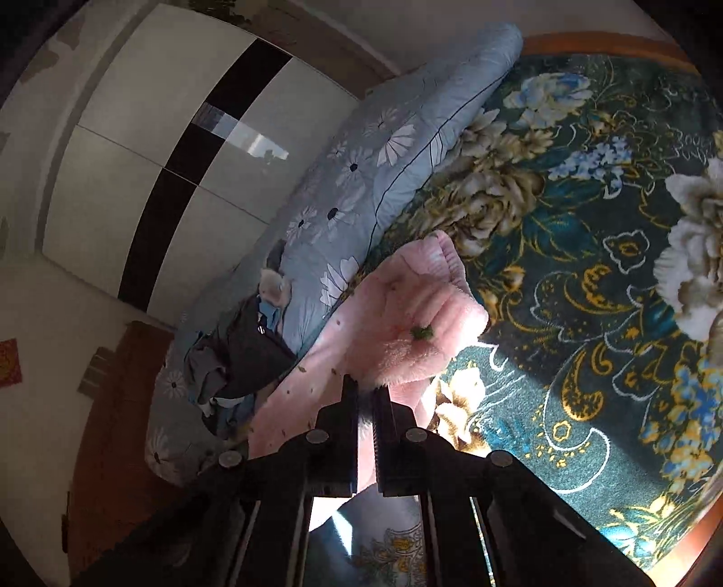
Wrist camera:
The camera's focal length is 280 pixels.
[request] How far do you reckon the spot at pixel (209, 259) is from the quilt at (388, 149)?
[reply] 62.4 inches
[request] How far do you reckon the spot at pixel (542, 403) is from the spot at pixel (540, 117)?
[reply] 16.7 inches
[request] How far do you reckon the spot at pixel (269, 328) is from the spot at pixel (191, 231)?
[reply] 56.6 inches
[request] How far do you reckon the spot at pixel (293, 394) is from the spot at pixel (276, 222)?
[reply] 38.6 inches
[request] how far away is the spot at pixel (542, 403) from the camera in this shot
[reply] 7.8 inches
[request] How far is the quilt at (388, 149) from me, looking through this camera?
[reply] 20.3 inches
